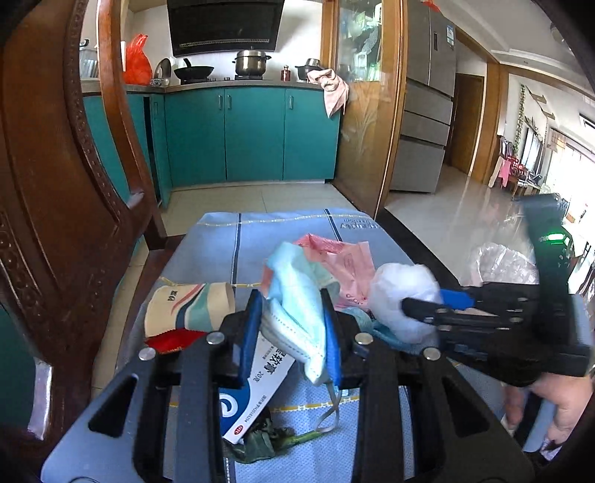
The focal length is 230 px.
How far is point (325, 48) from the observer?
1.490m

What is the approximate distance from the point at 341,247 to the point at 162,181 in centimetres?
137.4

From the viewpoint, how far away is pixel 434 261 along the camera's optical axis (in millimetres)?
1021

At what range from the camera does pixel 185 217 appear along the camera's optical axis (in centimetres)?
125.9

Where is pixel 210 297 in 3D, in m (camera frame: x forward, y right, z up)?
(0.203, -0.074, -0.055)

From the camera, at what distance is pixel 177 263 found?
0.982ft

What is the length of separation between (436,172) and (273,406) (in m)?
2.273

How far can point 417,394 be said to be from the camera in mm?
53

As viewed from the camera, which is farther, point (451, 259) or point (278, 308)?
point (451, 259)

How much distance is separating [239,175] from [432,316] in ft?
5.372

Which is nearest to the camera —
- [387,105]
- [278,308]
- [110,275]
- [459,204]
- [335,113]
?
[278,308]

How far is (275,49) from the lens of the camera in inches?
57.81

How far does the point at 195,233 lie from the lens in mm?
367

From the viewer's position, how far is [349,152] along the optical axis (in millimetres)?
1513

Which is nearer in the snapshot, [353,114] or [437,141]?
[353,114]

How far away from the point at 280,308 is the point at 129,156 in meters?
0.314

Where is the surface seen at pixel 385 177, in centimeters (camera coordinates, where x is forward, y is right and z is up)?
(116.6, 53.9, 35.1)

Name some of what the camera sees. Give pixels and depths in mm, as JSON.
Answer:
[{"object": "crumpled pale-blue face mask", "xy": [298, 297], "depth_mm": 108}]
